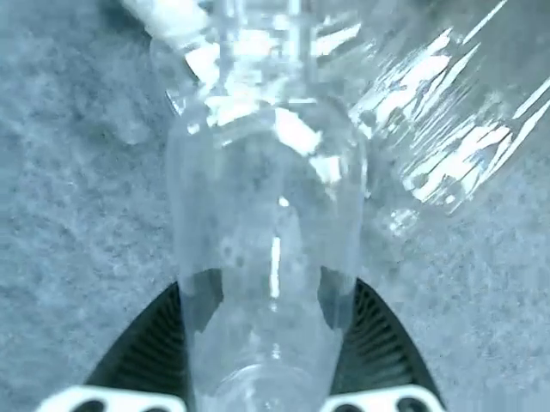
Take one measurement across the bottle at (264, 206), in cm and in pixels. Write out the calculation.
Real size ≈ 8.8 cm
Edges: (171, 206), (362, 206)
Apparent size = 362 - 171 = 191 px
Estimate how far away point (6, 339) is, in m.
0.159
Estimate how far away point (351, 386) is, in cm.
8.3
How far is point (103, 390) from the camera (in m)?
0.073
